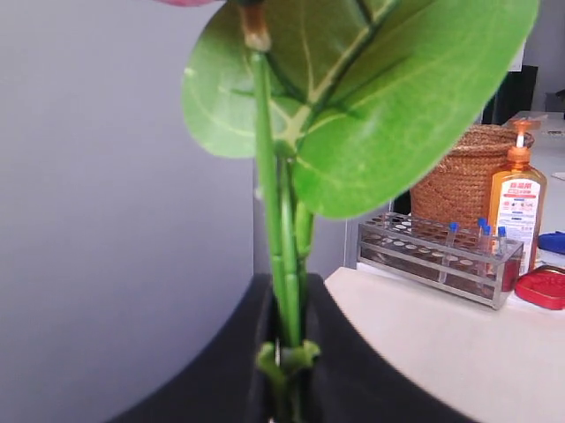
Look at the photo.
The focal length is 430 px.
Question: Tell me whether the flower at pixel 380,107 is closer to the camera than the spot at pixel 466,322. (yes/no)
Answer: yes

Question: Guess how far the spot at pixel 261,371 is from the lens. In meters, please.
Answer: 0.072 meters

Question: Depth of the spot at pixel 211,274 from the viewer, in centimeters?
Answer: 101.3 centimeters

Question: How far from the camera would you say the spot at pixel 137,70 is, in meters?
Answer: 0.757 meters

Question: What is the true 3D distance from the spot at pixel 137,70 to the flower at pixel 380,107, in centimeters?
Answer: 73.5 centimeters

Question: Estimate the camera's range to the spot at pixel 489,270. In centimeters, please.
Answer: 73.7 centimeters

